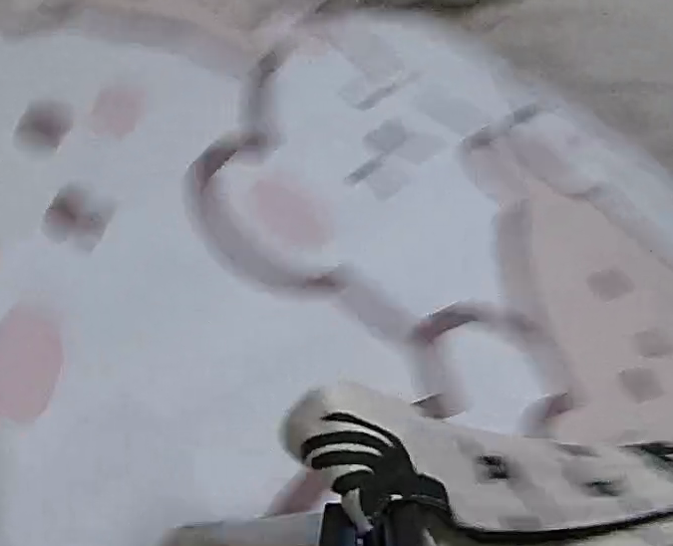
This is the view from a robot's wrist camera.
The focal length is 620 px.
| estimated depth of the point at (649, 230) | 45.1 centimetres |
| estimated depth of the point at (490, 122) | 43.2 centimetres |
| estimated depth of the point at (598, 237) | 39.6 centimetres |
| estimated depth of the point at (21, 188) | 21.1 centimetres |
| estimated depth of the point at (432, 438) | 15.6 centimetres |
| estimated depth of the point at (296, 242) | 26.3 centimetres |
| the point at (165, 531) distance from viewpoint | 15.5 centimetres |
